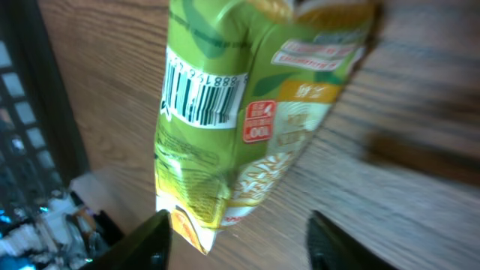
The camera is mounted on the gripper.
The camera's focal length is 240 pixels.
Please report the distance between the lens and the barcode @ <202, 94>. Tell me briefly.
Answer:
It's 68 mm away.
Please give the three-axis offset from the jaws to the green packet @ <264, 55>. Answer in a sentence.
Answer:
7 mm right, 63 mm up and 5 mm back to get there.
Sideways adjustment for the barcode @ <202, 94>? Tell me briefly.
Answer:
10 mm left, approximately.
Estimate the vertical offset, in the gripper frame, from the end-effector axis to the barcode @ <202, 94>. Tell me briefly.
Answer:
Looks like 53 mm up.
